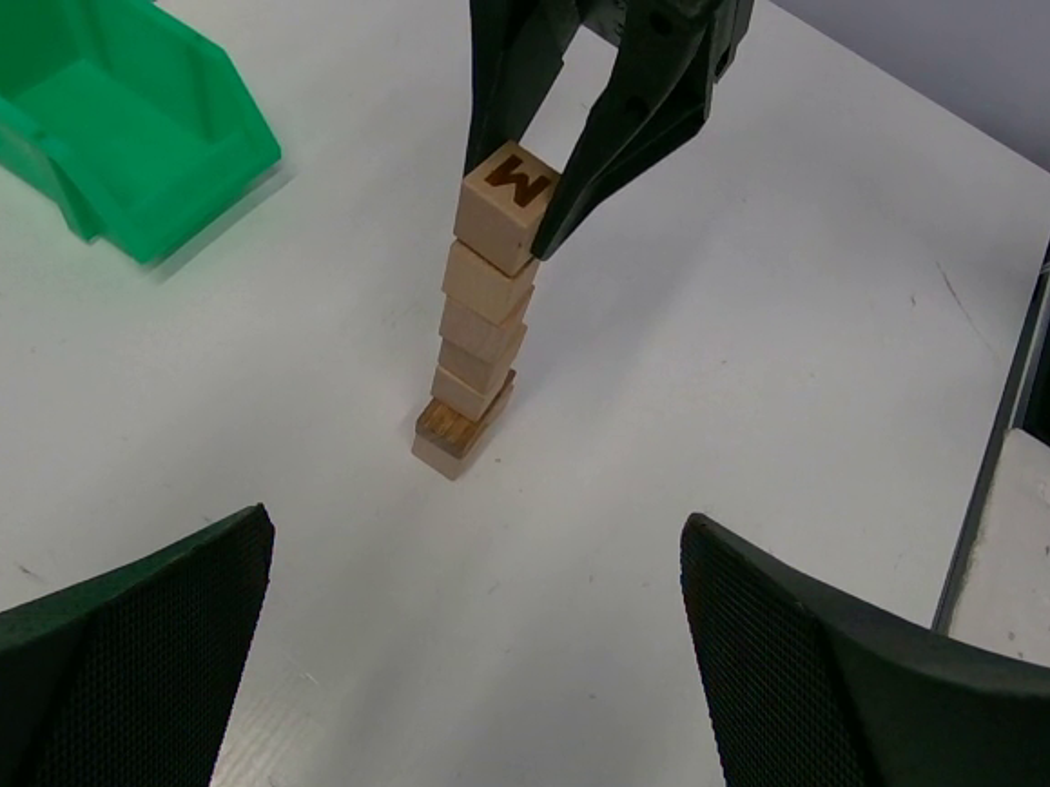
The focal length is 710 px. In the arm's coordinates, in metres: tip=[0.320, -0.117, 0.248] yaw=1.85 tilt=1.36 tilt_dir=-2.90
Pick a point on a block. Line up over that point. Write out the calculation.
Block: at (505, 200)
Going straight down, the gripper lands at: (402, 683)
Gap right in the picture ≈ 0.013 m
Gap up in the picture ≈ 0.137 m
Picture right, in the arm's axes = (cos(yaw), sin(yaw)) = (cos(1.85), sin(1.85)) = (-0.276, 0.961)
Picture up, in the arm's axes = (-sin(yaw), cos(yaw)) = (-0.961, -0.276)
Move = gap right · picture right + gap up · picture up = 0.013 · (-0.276, 0.961) + 0.137 · (-0.961, -0.276) = (-0.135, -0.025) m
New position = tip + move = (0.320, -0.117) + (-0.135, -0.025) = (0.185, -0.142) m
Distance to move = √((-0.135)² + (-0.025)²) = 0.137 m
Lined up before the move (within 0.02 m)? 0.137 ≥ 0.02, so no
